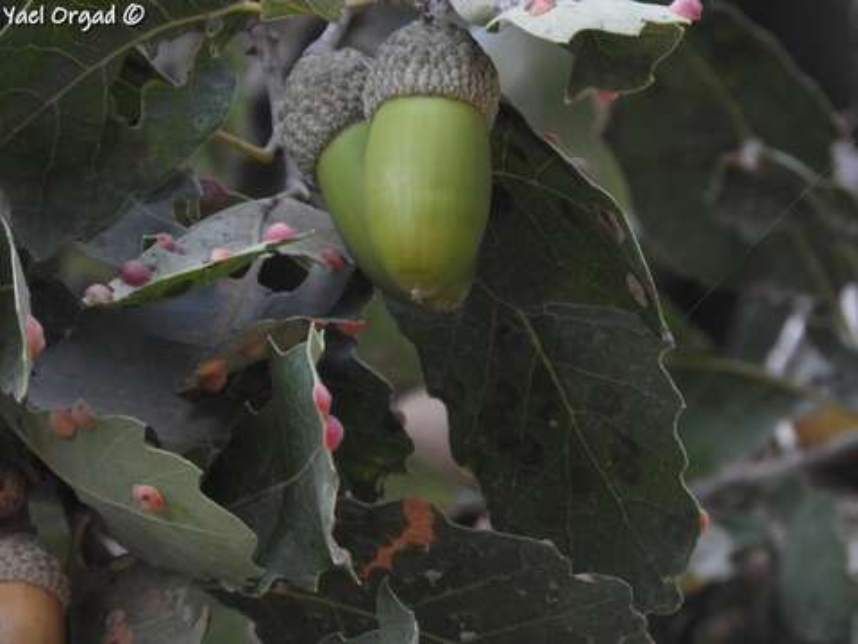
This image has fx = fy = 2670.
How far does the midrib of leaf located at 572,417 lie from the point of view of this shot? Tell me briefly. Around 30.5 centimeters.
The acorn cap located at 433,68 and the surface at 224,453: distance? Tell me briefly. Roughly 4.7 centimeters.
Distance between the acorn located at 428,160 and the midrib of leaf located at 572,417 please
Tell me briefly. Roughly 4.0 centimeters in a straight line.
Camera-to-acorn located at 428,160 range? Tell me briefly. 28.1 centimeters from the camera.
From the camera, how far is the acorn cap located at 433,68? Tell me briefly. Estimated at 28.4 centimeters.
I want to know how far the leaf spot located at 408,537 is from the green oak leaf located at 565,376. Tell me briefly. About 2.8 centimeters.
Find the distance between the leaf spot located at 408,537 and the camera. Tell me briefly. Somewhere near 29.3 centimeters.
